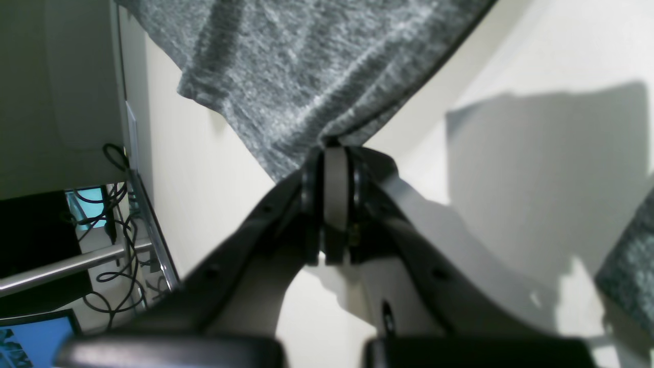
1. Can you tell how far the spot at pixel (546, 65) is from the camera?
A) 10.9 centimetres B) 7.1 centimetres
B
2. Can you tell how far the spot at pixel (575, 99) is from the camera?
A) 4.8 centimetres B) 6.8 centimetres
B
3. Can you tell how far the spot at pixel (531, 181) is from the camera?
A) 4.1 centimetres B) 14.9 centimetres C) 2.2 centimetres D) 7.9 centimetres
D
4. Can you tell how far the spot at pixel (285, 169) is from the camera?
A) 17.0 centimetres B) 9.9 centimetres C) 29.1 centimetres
A
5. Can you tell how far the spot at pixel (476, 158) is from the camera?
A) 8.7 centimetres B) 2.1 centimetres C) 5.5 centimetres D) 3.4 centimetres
A
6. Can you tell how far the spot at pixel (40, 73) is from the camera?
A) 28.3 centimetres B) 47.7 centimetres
B
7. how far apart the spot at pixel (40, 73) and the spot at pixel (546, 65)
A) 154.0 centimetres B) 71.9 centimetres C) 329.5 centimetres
B
